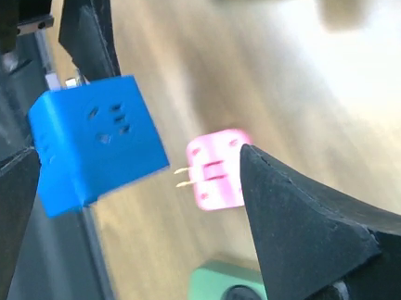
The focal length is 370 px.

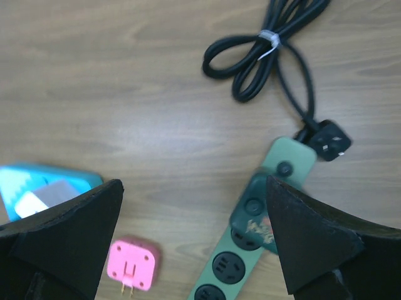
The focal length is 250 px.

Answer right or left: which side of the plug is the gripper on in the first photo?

right

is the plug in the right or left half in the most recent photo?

right

